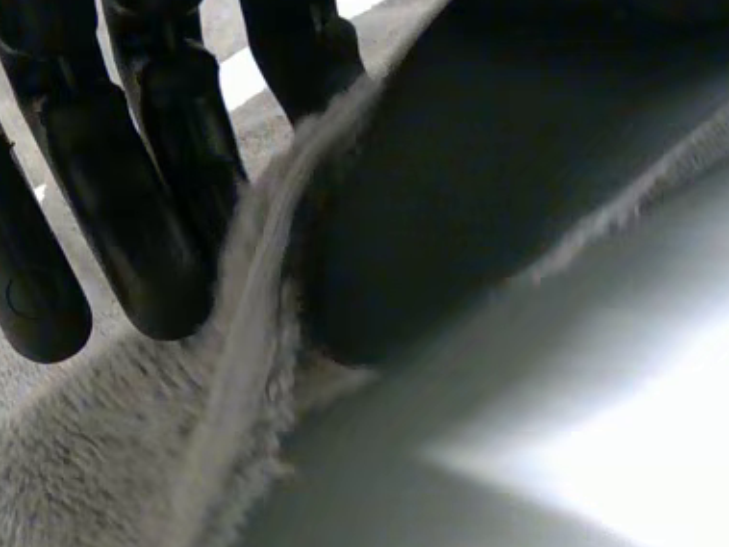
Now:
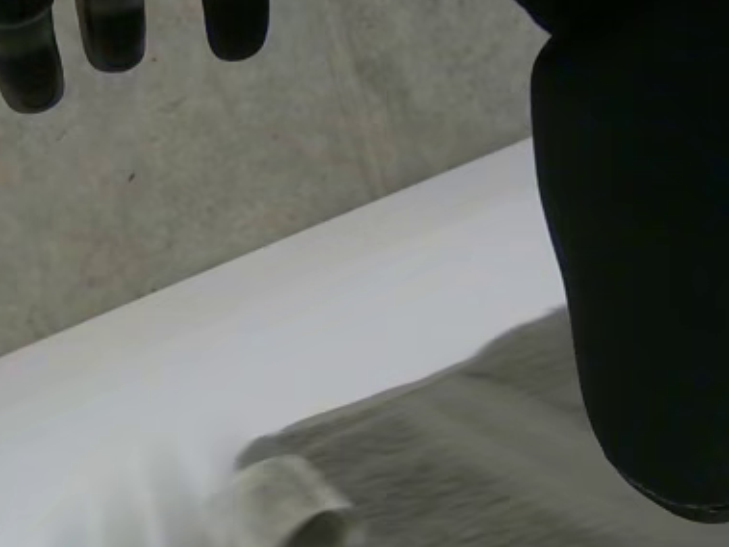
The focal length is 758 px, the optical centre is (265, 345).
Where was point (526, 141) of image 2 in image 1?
hidden
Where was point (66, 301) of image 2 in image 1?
out of view
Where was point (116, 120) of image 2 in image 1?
out of view
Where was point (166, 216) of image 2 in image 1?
out of view
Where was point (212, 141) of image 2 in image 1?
out of view
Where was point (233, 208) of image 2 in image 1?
out of view
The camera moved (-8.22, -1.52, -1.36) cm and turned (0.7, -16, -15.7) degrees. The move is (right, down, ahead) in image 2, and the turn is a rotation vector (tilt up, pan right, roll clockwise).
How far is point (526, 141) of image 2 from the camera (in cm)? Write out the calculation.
Same point in image 1: hidden, so can't triangulate
Depth: about 71.0 cm
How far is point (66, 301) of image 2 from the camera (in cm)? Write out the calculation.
Same point in image 1: out of view, so can't triangulate
Depth: about 65.9 cm
